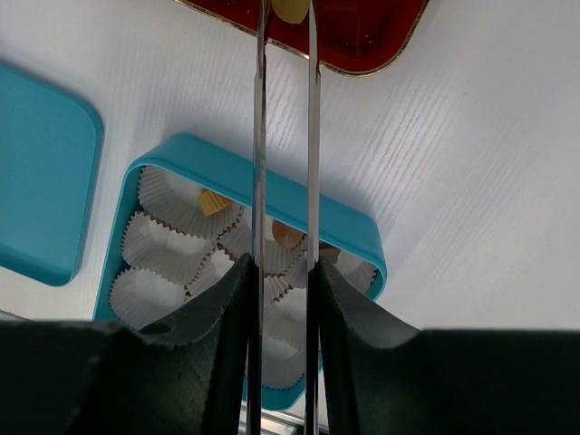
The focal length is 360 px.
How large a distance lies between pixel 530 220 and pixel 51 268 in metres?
0.42

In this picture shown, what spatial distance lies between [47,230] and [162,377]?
0.34m

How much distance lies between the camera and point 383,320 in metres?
0.08

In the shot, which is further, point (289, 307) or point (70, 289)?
point (70, 289)

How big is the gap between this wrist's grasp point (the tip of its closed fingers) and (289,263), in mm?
129

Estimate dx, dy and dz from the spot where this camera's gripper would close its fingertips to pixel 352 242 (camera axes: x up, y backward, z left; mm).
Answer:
(1, -82, -43)

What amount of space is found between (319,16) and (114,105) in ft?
0.52

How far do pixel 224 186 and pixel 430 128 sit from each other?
0.474ft

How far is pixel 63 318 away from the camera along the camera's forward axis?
14.54 inches

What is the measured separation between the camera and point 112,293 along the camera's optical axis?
300 mm

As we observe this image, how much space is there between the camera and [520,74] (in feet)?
0.72

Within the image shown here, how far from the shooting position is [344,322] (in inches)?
3.04

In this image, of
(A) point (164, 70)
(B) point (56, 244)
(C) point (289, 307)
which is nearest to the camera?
(A) point (164, 70)

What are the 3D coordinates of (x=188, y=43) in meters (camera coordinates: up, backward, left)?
(0.114, -0.232, 0.067)

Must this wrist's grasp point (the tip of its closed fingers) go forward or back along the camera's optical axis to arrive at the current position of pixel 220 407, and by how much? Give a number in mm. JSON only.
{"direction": "back", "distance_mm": 80}

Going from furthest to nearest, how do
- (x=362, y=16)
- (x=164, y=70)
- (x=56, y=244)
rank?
(x=56, y=244)
(x=164, y=70)
(x=362, y=16)

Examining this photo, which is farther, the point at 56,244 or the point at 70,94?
the point at 56,244

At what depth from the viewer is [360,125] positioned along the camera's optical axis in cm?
24.5

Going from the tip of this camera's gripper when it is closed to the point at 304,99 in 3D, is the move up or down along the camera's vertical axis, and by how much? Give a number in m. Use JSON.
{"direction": "up", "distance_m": 0.098}

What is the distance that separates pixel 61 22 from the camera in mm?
233

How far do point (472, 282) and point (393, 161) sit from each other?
13.0 centimetres

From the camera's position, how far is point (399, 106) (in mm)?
236

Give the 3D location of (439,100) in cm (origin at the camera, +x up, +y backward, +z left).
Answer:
(7.7, -23.2, -9.8)

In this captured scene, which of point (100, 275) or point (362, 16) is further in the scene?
point (100, 275)

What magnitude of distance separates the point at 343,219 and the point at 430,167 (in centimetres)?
7.3

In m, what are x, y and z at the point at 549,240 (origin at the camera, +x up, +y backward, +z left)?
(-0.018, -0.271, -0.199)

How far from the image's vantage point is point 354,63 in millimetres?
214
